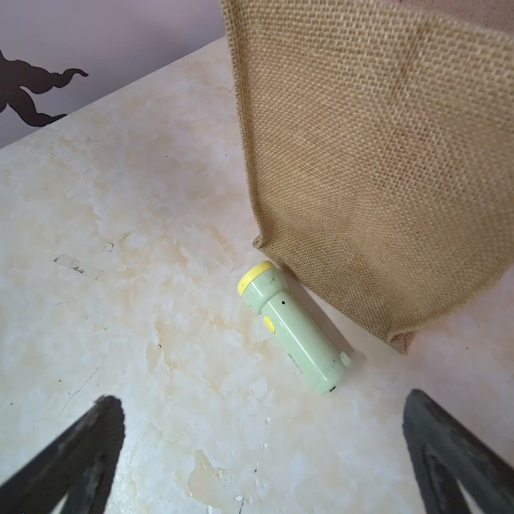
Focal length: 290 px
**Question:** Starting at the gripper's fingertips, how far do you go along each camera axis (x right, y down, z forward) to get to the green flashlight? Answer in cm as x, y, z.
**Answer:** (2.6, 1.7, 16.5)

